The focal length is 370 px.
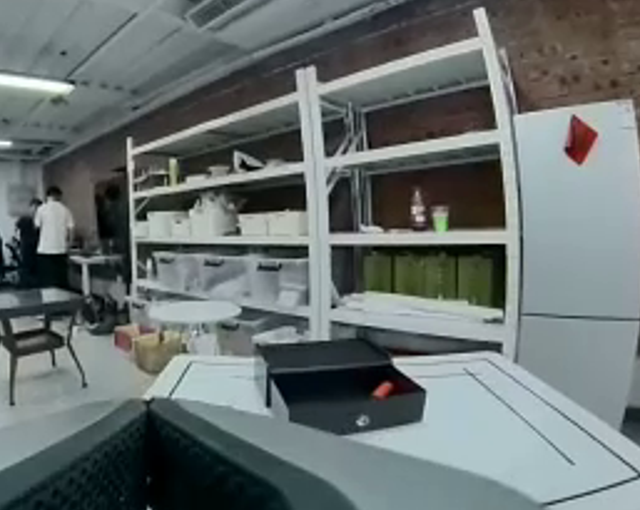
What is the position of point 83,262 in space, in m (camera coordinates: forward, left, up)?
(3.967, 2.812, -0.145)

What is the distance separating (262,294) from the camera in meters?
2.492

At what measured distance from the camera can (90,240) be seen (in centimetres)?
476.1

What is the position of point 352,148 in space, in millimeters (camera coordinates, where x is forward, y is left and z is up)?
(2685, -246, 728)

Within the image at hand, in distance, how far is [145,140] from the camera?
13.485 ft

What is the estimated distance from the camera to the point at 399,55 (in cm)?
252.7

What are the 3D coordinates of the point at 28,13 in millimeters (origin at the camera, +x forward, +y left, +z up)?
(1992, 2126, 1969)

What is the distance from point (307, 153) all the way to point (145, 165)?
2093 mm

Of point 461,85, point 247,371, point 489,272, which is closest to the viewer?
point 247,371

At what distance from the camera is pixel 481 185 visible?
2.375m

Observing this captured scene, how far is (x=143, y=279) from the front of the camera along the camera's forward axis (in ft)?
11.034

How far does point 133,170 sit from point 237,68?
1424 mm

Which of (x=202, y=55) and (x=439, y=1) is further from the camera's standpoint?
(x=202, y=55)

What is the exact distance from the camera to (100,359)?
2774mm

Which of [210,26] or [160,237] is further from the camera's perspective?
[160,237]

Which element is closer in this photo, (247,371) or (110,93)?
(247,371)

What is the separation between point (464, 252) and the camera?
7.043 ft

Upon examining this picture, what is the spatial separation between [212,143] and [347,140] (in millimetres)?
1296

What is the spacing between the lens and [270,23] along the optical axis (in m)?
2.539

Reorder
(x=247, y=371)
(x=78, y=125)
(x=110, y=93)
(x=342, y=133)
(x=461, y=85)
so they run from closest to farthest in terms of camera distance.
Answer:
1. (x=247, y=371)
2. (x=461, y=85)
3. (x=342, y=133)
4. (x=110, y=93)
5. (x=78, y=125)

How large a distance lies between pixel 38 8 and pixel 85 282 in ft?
10.439

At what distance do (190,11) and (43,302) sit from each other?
91.71 inches

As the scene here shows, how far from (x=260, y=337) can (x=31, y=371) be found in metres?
1.809
